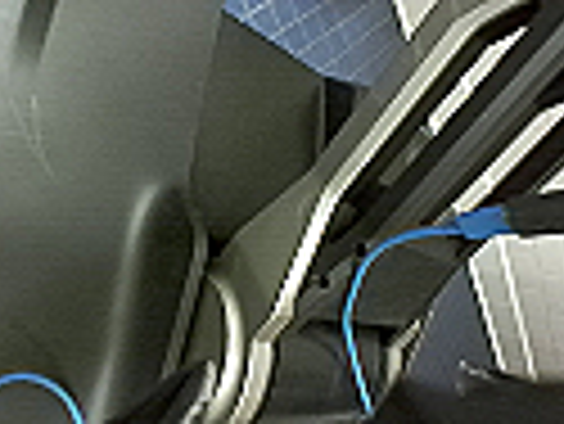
Query: Is point [286, 65] at a shallower depth than point [363, 209]? Return JSON.
Result: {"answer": false}
Query: Is point [507, 106] at a shallower depth than point [232, 187]? Return JSON.
Result: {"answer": true}
Query: Is point [191, 92] at a shallower depth than point [466, 295]? Return JSON.
Result: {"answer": true}
Query: How much distance separates the camera from point [363, 65]? Report lengths in cm. Return JSON.
Result: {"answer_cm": 90.3}
Query: Tell me how far it is between point [466, 295] and point [232, 187]. Report lengths in cm. Return JSON.
Result: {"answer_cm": 118.5}
